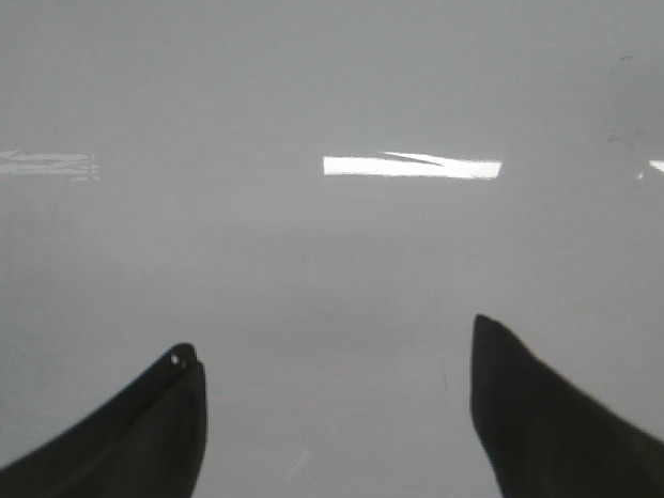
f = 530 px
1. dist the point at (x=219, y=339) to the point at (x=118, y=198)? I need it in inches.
5.4 inches.
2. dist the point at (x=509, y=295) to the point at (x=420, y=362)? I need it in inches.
3.3 inches.
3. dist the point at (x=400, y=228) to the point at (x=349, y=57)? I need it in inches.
5.3 inches.
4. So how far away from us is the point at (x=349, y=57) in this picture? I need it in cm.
39.0 centimetres.
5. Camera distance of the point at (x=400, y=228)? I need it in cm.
39.9 centimetres.
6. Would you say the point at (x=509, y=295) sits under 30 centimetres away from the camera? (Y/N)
N.
